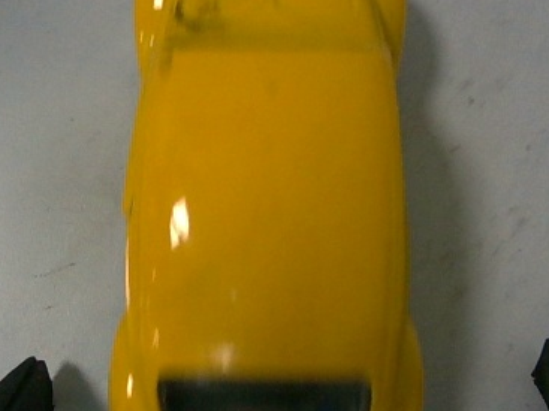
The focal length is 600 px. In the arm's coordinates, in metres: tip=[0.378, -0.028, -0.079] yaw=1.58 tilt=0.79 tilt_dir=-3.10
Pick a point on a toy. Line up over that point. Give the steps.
Toy: pixel (267, 374)
Spot straight below the gripper: (268, 366)
Gap right in the picture ~ -0.001 m
Gap up in the picture ~ -0.002 m
Picture right, in the arm's axes = (cos(yaw), sin(yaw)) = (cos(1.58), sin(1.58)) = (-0.009, 1.000)
Picture up, in the arm's axes = (-sin(yaw), cos(yaw)) = (-1.000, -0.009)
Move = gap right * picture right + gap up * picture up = -0.001 * (-0.009, 1.000) + (-0.002) * (-1.000, -0.009) = (0.002, -0.001) m
Target = tip + move = (0.378, -0.028) + (0.002, -0.001) = (0.380, -0.029) m
Distance to move = sqrt(0.002**2 + (-0.001)**2) = 0.002 m
Lined up before the move (within 0.02 m)? 0.002 < 0.02, so yes
